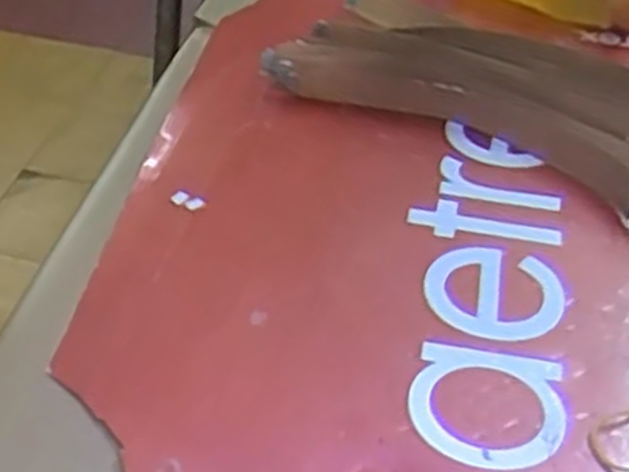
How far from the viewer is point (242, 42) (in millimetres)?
496

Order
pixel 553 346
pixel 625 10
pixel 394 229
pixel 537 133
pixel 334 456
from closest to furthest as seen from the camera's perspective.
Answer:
pixel 334 456 < pixel 553 346 < pixel 394 229 < pixel 537 133 < pixel 625 10

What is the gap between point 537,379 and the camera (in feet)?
1.119

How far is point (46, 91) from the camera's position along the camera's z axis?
1670mm

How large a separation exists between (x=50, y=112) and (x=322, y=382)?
1.416 metres

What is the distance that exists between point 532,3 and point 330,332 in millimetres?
279

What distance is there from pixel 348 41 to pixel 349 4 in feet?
0.168

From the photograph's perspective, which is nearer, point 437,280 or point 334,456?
point 334,456

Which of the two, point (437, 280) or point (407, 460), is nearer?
point (407, 460)

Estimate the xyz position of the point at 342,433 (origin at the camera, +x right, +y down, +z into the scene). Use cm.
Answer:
(1.0, 6.9, 31.8)

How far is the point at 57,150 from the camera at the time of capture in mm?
1579

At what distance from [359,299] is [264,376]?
55 mm

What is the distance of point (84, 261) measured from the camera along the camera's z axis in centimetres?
37.5

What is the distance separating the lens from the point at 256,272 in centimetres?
37.9

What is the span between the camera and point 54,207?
58.45 inches

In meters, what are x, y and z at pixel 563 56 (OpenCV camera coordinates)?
(0.120, -0.086, 0.459)

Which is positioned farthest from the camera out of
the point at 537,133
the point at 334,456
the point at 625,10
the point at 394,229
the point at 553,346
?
the point at 625,10

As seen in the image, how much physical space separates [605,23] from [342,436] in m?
0.320

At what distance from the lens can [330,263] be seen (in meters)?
0.381

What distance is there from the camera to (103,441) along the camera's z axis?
0.310 m

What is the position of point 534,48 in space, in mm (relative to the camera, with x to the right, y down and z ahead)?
(108, -92, 466)

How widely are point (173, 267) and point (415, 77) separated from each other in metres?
0.159

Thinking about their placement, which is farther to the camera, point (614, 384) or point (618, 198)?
point (618, 198)
